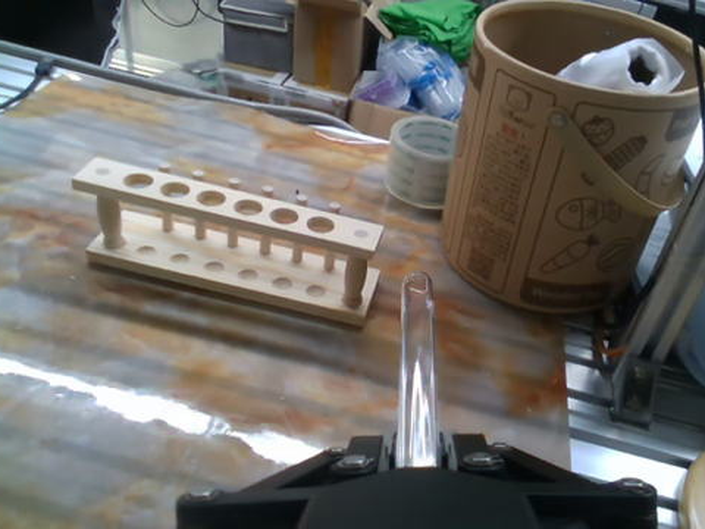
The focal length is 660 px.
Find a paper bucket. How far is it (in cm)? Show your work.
Position in the image: (567, 181)
Edge pixels: (458, 138), (682, 179)
Apparent span = sqrt((682 - 458)^2 + (179 - 138)^2) = 228 px
Physical span ≈ 19.4 cm
Depth = focal length * physical span / apparent span = 660 * 19.4 / 228 = 56.2 cm
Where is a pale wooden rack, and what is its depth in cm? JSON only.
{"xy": [268, 272], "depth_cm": 56.9}
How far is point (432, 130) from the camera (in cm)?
74.0
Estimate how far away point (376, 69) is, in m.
2.02
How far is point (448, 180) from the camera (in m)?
0.69
